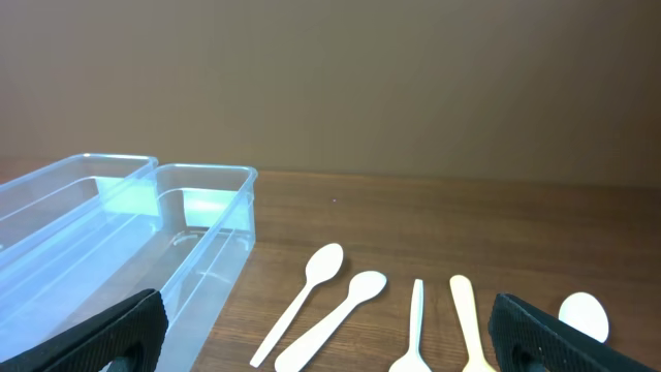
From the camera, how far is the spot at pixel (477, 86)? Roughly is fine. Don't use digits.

fifty-four centimetres

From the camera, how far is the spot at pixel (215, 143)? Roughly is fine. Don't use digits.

sixty-five centimetres

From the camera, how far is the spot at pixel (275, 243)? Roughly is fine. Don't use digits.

forty-four centimetres

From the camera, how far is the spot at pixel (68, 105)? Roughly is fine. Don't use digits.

sixty-five centimetres

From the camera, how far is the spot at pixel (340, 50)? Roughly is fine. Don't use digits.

fifty-four centimetres

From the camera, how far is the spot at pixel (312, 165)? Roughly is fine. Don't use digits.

sixty-five centimetres

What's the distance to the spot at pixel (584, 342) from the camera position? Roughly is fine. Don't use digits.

seven centimetres

